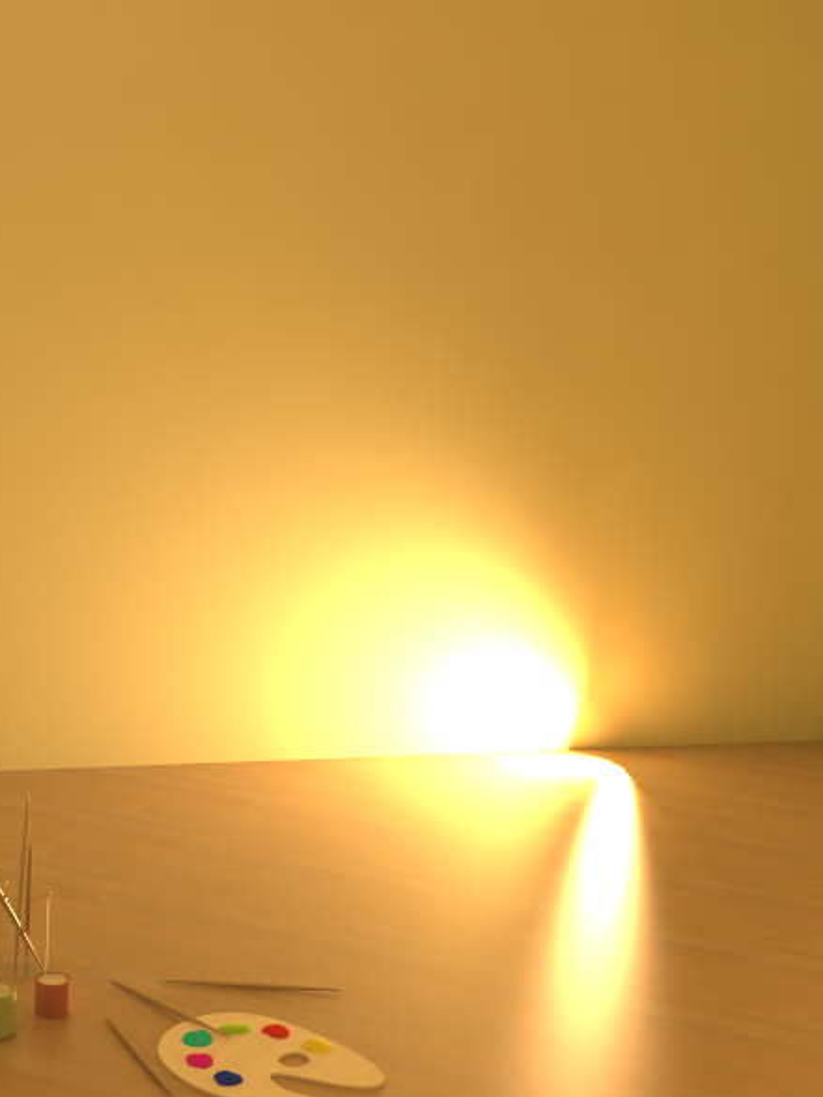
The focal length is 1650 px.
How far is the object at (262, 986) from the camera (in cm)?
294.7
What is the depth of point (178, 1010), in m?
2.820
